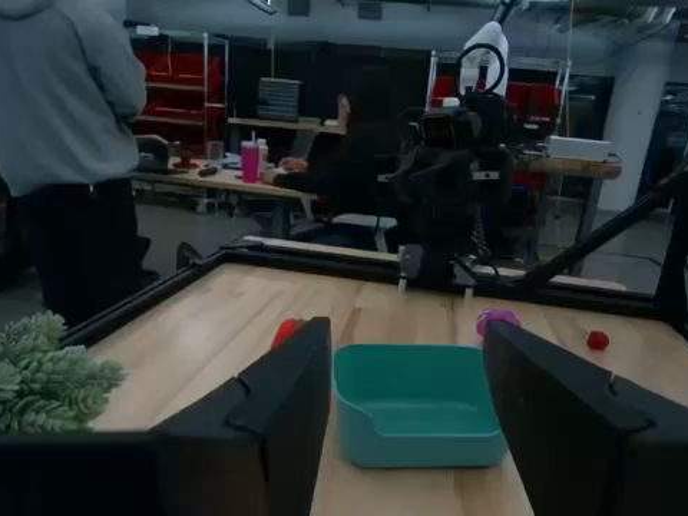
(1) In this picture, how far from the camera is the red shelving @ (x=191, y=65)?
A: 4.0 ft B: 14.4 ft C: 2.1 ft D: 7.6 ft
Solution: B: 14.4 ft
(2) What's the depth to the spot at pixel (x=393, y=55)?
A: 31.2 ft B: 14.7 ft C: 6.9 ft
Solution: B: 14.7 ft
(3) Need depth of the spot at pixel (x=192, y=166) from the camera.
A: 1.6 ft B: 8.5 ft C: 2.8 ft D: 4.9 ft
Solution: B: 8.5 ft
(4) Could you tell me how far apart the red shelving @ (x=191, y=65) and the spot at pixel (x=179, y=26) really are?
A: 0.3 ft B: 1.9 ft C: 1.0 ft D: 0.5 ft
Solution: B: 1.9 ft
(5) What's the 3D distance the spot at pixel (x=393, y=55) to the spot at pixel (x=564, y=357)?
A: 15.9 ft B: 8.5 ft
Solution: A: 15.9 ft
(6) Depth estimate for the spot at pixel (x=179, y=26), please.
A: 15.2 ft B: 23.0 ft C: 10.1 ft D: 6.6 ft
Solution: A: 15.2 ft
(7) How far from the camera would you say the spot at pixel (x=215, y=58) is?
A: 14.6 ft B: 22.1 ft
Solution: A: 14.6 ft
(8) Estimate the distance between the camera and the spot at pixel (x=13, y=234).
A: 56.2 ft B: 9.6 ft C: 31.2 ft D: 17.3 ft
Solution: B: 9.6 ft
